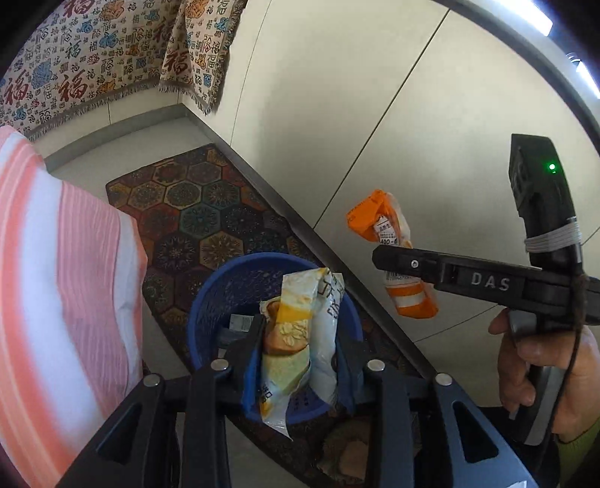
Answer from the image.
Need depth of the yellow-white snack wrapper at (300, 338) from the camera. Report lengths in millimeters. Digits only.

89

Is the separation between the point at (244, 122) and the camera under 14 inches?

nope

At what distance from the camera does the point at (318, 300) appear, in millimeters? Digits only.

104

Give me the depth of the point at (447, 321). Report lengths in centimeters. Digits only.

43.6

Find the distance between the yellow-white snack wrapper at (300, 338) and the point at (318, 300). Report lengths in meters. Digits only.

0.022

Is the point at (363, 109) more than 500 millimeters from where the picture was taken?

nope

